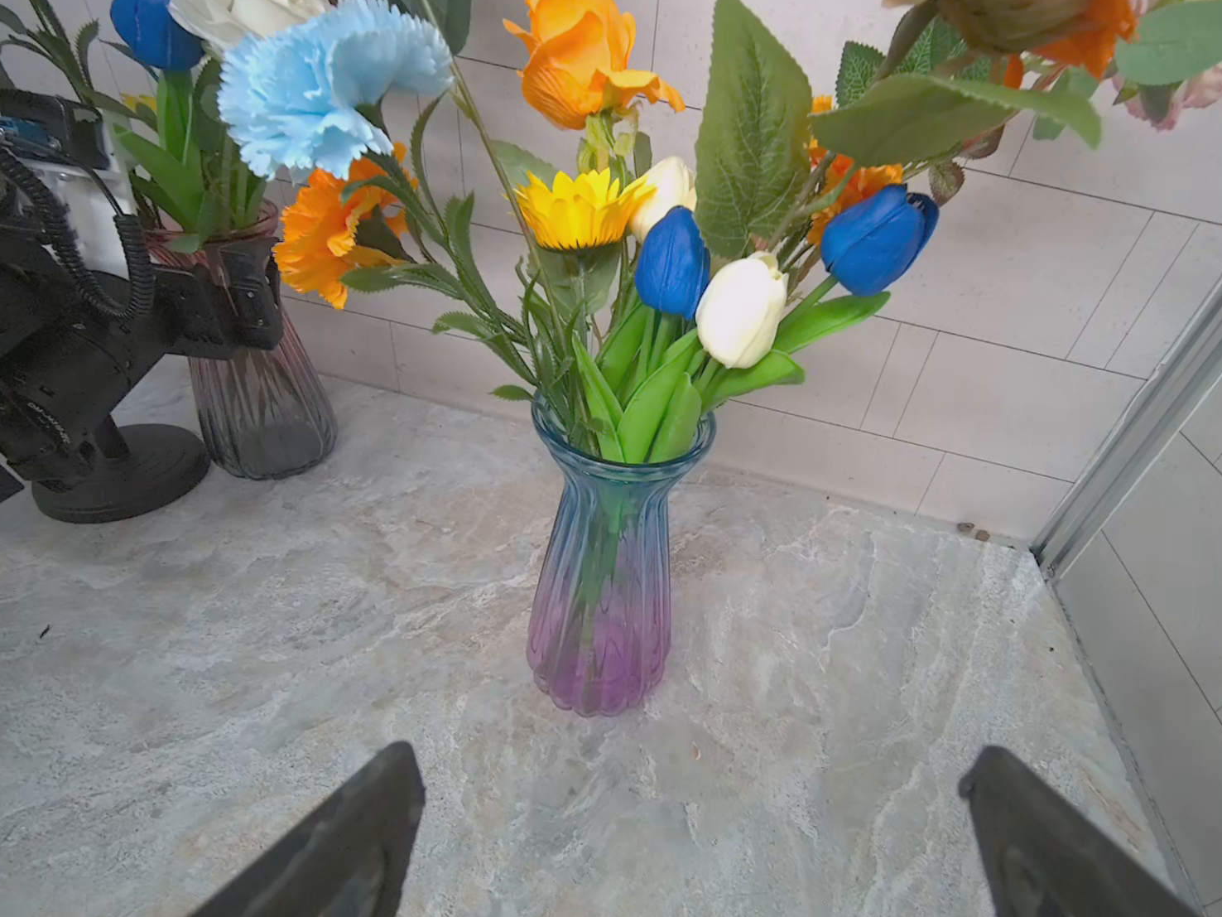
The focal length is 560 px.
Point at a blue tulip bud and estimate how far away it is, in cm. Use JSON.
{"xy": [674, 258], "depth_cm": 23.4}
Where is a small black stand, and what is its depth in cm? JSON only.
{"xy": [149, 465], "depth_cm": 49.3}
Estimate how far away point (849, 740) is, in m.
0.415
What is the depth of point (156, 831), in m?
0.312
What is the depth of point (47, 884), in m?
0.289
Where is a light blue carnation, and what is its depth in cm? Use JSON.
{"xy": [298, 78], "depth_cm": 17.0}
